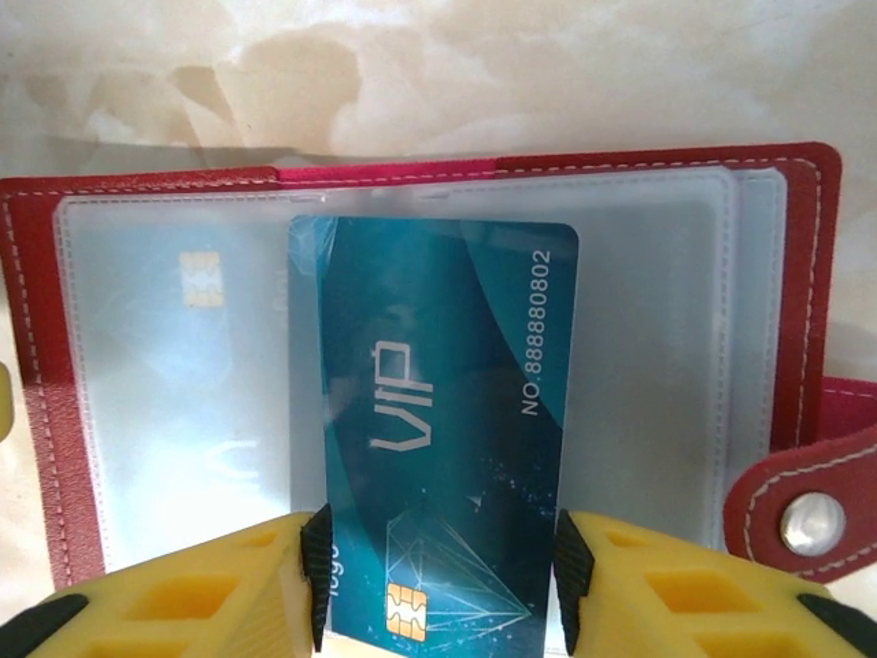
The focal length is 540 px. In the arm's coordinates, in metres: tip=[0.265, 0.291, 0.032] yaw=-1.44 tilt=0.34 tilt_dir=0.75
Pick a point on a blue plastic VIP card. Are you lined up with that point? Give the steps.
Blue plastic VIP card: at (439, 398)
Where the gripper would land: (448, 521)
Error right in the image ~ -0.002 m
Error up in the image ~ 0.023 m
Image right, in the arm's axes = (cos(yaw), sin(yaw)) = (cos(-1.44), sin(-1.44)) = (0.130, -0.991)
Image up, in the arm's axes = (-sin(yaw), cos(yaw)) = (0.991, 0.130)
Move = error right * image right + error up * image up = -0.002 * (0.130, -0.991) + 0.023 * (0.991, 0.130) = (0.023, 0.005) m
Target = tip + move = (0.265, 0.291) + (0.023, 0.005) = (0.288, 0.296) m
Length of the move = sqrt(0.023**2 + 0.005**2) = 0.024 m
Lined up (within 0.02 m)? 0.024 >= 0.02, so no
